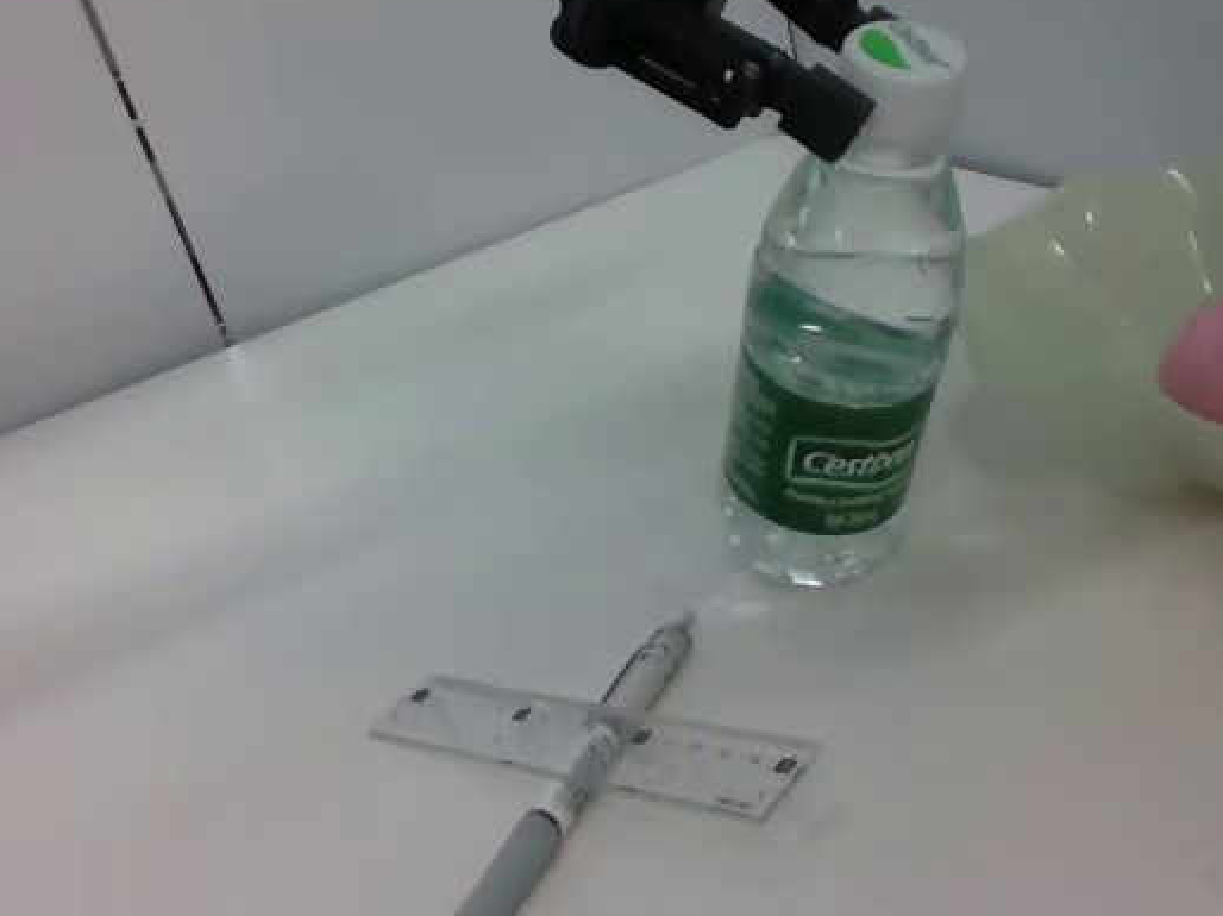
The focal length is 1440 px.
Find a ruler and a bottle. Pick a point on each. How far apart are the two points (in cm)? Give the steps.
Ruler: pixel (679, 762), depth ≈ 38.9 cm
Bottle: pixel (857, 272), depth ≈ 38.1 cm
Offset in the image plane ≈ 14.0 cm
Depth offset = 38.9 − 38.1 = 0.8 cm
Straight-line distance = √(offset in the image plane² + depth offset²) = √(14.0² + 0.8²) = 14.0 cm
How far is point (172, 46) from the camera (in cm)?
78.4
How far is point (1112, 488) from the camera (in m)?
0.467
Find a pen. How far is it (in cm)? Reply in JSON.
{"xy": [529, 850], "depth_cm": 36.9}
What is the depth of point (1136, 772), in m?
0.351
